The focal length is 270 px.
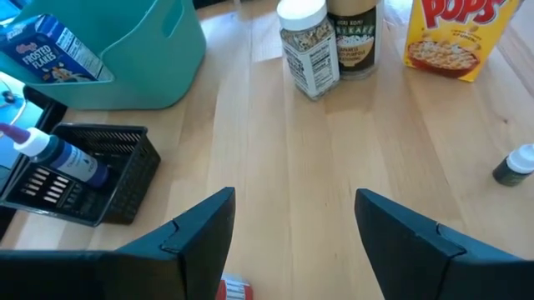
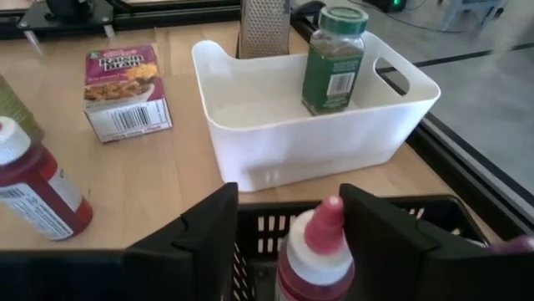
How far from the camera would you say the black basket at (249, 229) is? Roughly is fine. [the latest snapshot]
0.18 metres.
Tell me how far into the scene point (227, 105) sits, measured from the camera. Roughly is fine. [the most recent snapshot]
0.32 metres.
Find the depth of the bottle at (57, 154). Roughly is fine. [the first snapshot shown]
0.29 metres.
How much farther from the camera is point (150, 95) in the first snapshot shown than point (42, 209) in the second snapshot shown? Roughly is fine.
0.18 metres.
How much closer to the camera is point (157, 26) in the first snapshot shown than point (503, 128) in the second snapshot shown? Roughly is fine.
1.37 metres.
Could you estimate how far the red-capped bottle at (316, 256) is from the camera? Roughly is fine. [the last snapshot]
0.11 metres.
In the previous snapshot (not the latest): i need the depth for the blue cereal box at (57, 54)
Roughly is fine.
0.36 metres.
